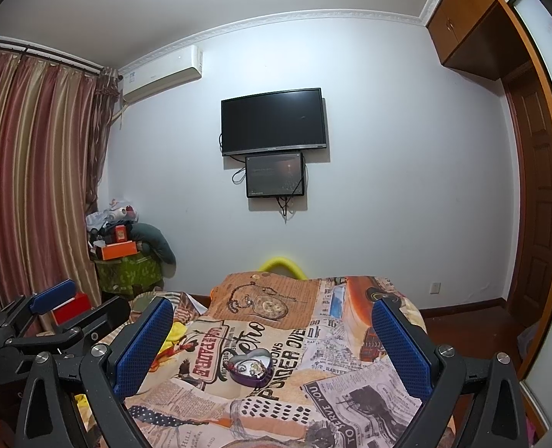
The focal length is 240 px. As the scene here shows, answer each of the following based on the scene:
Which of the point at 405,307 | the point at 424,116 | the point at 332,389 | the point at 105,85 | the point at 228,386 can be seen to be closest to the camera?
the point at 332,389

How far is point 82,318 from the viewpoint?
98mm

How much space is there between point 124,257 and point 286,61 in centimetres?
191.5

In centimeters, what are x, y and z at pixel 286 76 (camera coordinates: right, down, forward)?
(8.4, -110.9, 153.7)

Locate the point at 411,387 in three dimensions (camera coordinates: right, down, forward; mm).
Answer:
(60, 70, 72)

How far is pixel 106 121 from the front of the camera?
5.838ft

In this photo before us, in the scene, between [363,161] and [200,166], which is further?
[200,166]

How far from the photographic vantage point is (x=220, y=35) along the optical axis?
157.5cm

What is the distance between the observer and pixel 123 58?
1.599m

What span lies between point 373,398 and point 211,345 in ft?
1.365

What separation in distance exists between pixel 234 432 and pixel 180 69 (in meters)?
2.172

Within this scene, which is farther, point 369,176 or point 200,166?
point 200,166

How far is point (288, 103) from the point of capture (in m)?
1.495

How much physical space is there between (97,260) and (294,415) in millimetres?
1891

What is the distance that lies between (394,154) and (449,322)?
54.55 inches

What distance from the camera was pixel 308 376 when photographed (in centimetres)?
41.5

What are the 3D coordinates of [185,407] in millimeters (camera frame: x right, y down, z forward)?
(-171, 347, 324)

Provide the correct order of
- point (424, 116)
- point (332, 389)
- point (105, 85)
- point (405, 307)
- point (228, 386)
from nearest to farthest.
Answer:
1. point (332, 389)
2. point (228, 386)
3. point (405, 307)
4. point (424, 116)
5. point (105, 85)

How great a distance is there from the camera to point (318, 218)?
1621 millimetres

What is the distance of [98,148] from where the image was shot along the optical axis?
1.750m

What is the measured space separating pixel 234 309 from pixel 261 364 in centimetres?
36.0

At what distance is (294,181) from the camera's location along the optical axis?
5.080ft

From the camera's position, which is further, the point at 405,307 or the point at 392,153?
the point at 392,153
